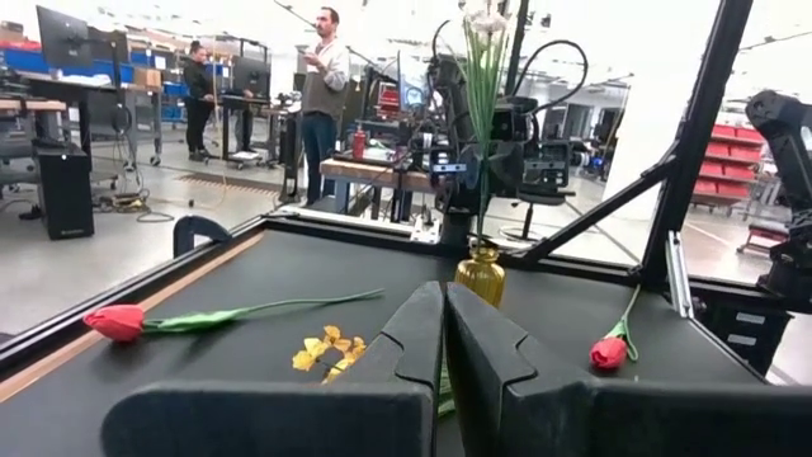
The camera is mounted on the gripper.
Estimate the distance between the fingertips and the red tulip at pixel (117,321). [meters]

~0.424 meters

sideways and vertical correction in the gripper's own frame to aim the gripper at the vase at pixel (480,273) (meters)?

0.076 meters to the right, then 0.164 meters down

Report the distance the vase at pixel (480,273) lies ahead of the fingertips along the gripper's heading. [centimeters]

~36.1 centimeters

